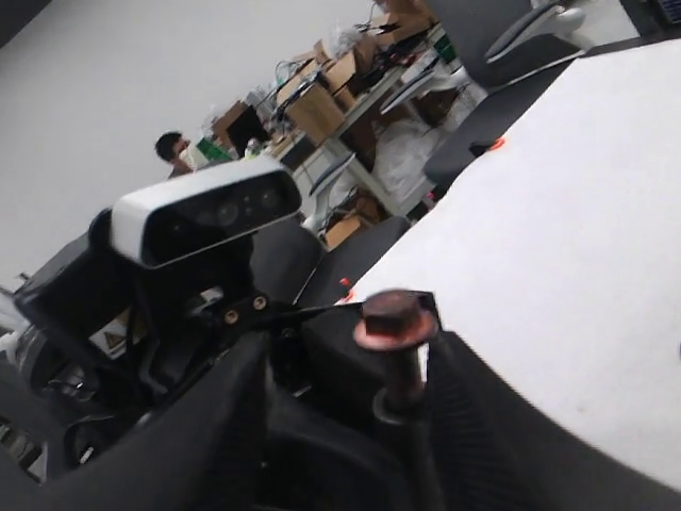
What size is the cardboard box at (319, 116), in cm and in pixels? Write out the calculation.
Real size ≈ 21.9 cm
Endpoints: (300, 97), (334, 131)
Apparent size = sqrt((334 - 300)^2 + (131 - 97)^2) = 48 px
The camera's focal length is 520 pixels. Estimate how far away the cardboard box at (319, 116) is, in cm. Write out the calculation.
Depth = focal length * real size / apparent size = 520 * 21.9 / 48 = 237.2 cm
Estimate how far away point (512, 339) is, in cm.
41.2
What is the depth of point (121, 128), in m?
3.479
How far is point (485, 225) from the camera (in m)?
0.576
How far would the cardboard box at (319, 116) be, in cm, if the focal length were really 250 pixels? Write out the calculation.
Depth = focal length * real size / apparent size = 250 * 21.9 / 48 = 114.1 cm
